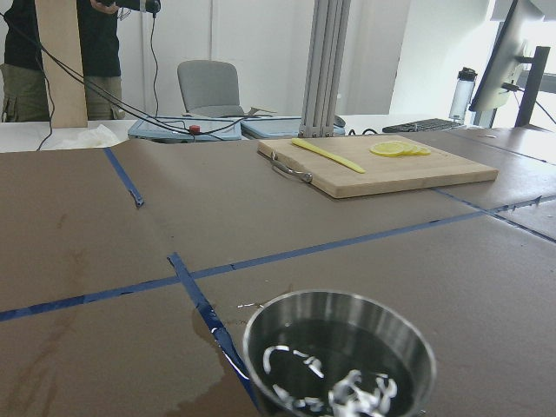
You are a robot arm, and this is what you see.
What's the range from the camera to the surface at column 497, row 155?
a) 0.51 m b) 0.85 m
b)

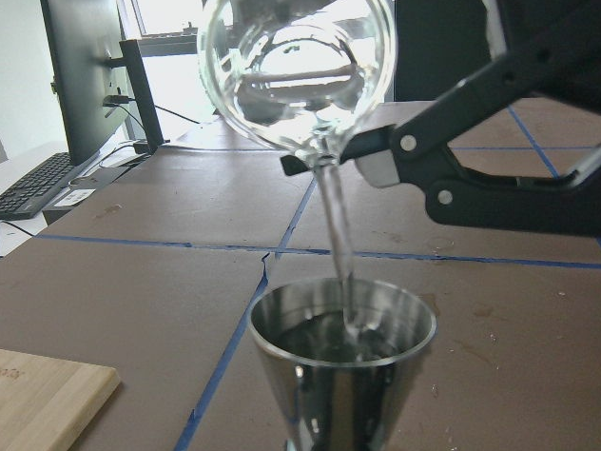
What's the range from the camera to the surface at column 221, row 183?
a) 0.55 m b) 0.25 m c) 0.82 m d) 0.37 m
c)

